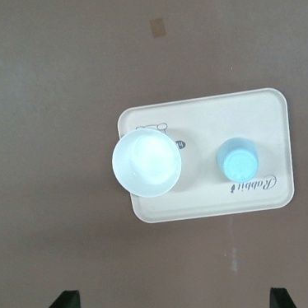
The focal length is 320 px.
The estimated width of the white bowl near (x=147, y=162) is 117 mm.
The light blue cup near (x=238, y=159) lies at roughly 503 mm from the camera.
The camera's distance to the white bowl near (x=147, y=162) comes out to 582 mm.
The z-distance from the camera to the beige tray near (x=202, y=203) is 610 mm.
